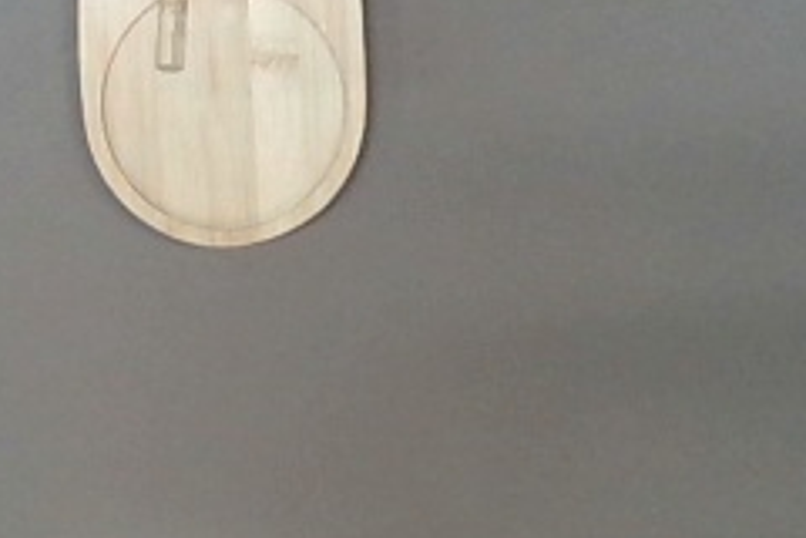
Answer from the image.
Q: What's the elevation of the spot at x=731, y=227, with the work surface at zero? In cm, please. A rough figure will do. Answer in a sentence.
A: It's 0 centimeters up.
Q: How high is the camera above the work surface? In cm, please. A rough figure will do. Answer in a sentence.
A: The camera is at 61 centimeters.
